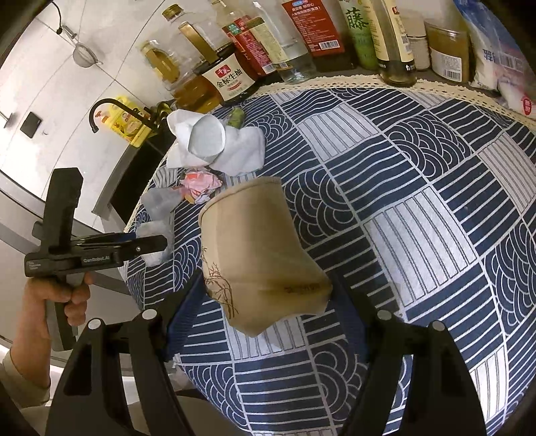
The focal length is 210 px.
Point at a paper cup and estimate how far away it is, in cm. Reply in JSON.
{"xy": [258, 258], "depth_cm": 9.5}
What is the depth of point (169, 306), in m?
0.078
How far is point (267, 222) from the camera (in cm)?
9.6
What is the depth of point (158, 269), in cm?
26.4
